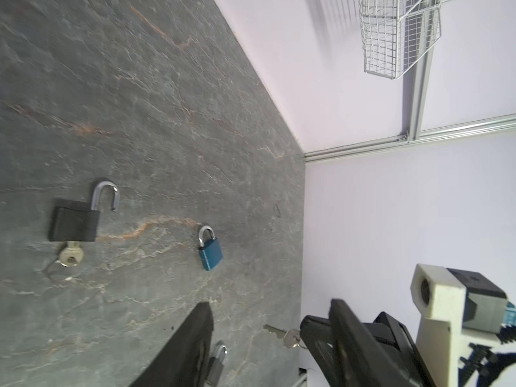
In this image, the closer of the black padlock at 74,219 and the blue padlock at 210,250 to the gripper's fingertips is the black padlock.
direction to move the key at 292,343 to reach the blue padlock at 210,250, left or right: left
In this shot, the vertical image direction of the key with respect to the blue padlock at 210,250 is down.
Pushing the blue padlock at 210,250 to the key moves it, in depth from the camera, closer
